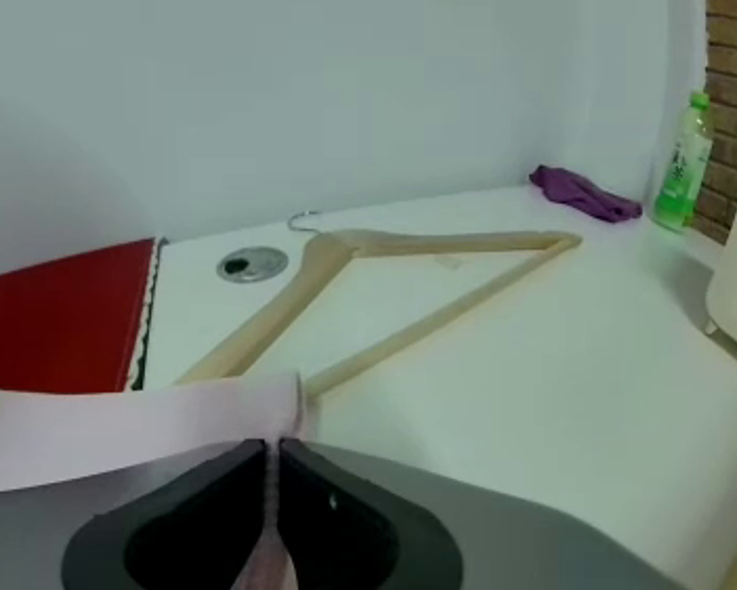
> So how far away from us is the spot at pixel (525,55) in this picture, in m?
0.437
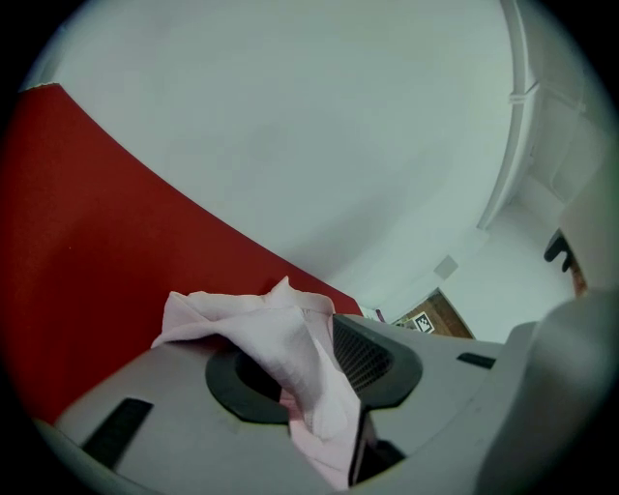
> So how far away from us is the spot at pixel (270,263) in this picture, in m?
0.289
